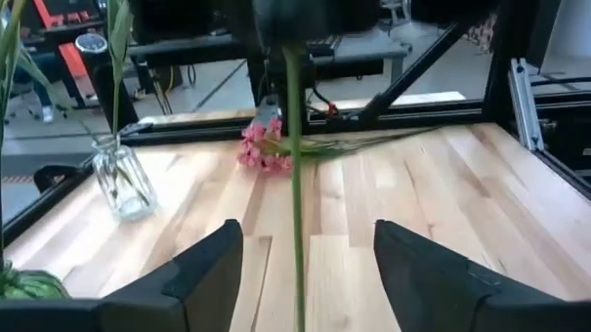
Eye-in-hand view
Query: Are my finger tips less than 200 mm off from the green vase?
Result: no
